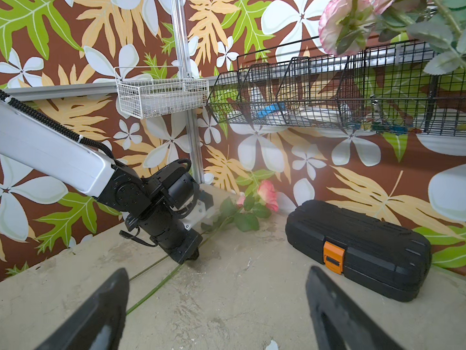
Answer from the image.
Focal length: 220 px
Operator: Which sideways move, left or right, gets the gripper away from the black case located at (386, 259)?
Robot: left
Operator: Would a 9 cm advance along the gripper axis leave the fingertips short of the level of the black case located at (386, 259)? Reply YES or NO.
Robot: YES
